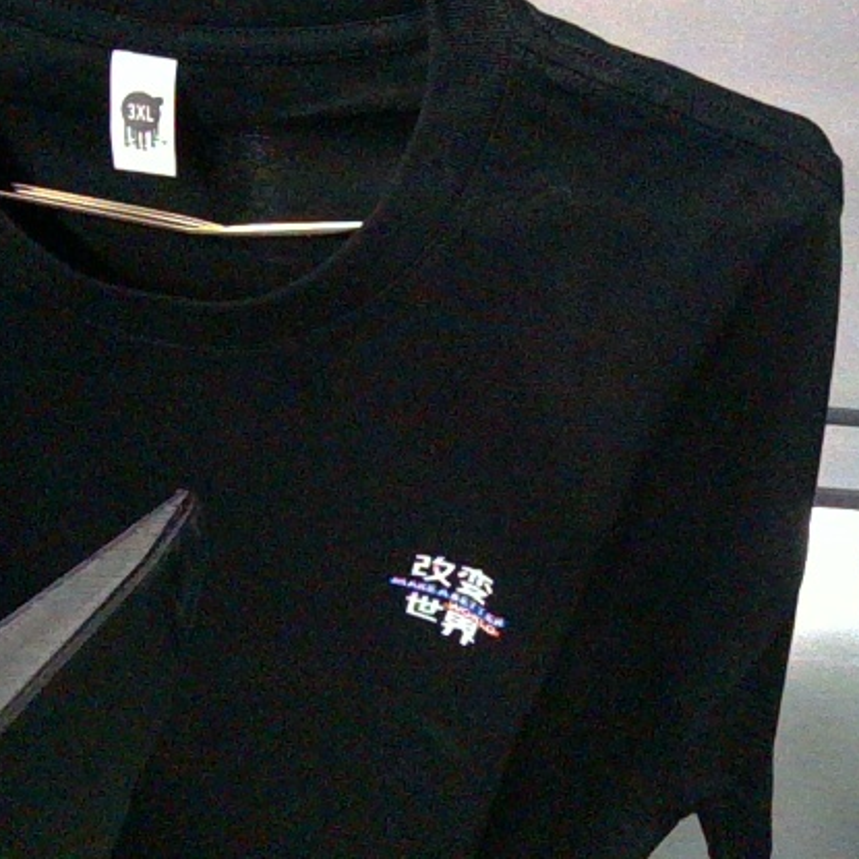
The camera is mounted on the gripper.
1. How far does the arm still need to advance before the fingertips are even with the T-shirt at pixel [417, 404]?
Approximately 147 millimeters.
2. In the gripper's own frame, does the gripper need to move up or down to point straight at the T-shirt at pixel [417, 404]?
Down.
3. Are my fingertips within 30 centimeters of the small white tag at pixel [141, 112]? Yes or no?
yes
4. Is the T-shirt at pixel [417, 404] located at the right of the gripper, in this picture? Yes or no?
no
